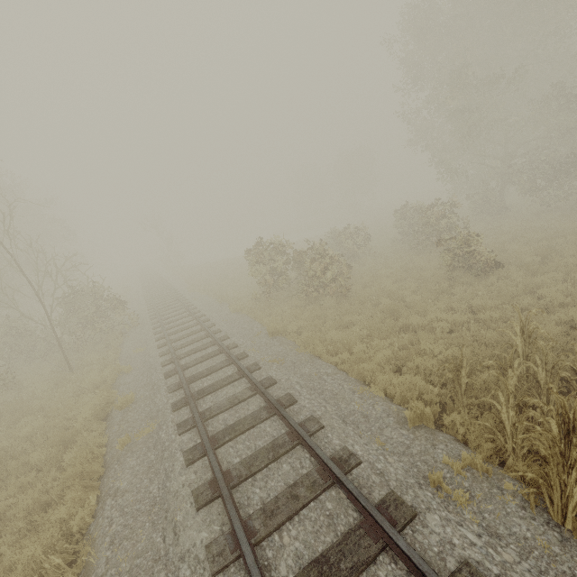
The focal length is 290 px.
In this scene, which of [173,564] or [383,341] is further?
[383,341]

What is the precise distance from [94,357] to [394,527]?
13845mm

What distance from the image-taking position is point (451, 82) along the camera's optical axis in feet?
61.9

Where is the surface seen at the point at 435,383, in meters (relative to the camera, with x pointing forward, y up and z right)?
(6.71, -2.21, 3.41)

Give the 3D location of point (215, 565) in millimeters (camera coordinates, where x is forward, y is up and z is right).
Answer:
(3688, -3543, -939)

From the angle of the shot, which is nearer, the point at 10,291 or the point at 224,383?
the point at 224,383

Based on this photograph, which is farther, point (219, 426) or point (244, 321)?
point (244, 321)

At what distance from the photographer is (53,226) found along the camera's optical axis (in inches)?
1128

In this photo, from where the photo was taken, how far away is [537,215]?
741 inches

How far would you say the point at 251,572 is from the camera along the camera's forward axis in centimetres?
336

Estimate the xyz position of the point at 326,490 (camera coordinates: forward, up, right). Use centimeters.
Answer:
(433, -304, 57)

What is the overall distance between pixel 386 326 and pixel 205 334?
7.04m

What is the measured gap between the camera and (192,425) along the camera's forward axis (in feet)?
21.2

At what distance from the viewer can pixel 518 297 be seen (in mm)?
9281

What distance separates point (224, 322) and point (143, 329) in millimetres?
5210

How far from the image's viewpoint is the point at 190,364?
31.1 feet

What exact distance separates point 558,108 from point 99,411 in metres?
27.4

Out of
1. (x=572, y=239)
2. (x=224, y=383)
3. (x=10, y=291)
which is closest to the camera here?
(x=224, y=383)

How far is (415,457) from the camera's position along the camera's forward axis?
4.66 m

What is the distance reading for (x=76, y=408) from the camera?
9.50 meters

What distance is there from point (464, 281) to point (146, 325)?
15.5m

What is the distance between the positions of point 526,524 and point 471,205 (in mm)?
23461

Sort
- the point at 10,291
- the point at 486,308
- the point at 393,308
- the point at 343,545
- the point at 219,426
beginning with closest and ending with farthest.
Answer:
1. the point at 343,545
2. the point at 219,426
3. the point at 486,308
4. the point at 393,308
5. the point at 10,291
